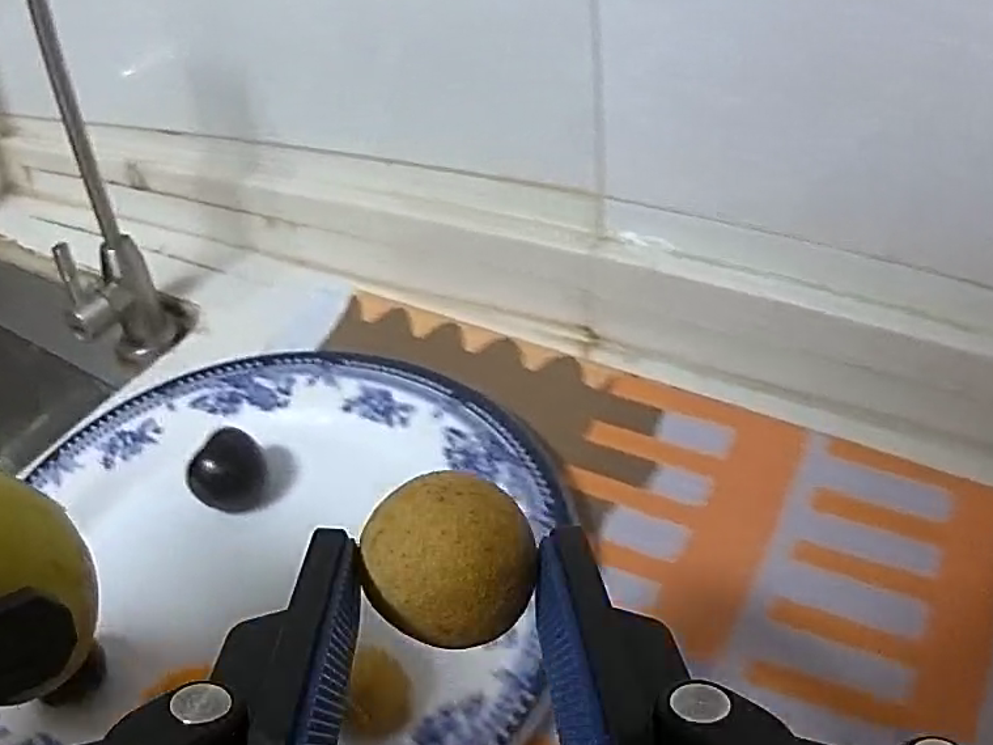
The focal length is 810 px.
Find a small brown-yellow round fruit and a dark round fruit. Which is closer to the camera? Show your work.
Small brown-yellow round fruit: at (445, 555), depth: about 11.2 cm
Dark round fruit: at (225, 466), depth: about 27.8 cm
Compare the depths: 11.2 < 27.8
Answer: small brown-yellow round fruit
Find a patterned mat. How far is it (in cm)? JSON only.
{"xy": [866, 547], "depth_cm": 24.0}
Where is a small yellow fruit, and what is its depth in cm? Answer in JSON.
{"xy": [377, 690], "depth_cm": 20.2}
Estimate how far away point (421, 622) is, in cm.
11.3
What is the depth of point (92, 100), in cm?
49.3
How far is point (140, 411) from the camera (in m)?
0.32
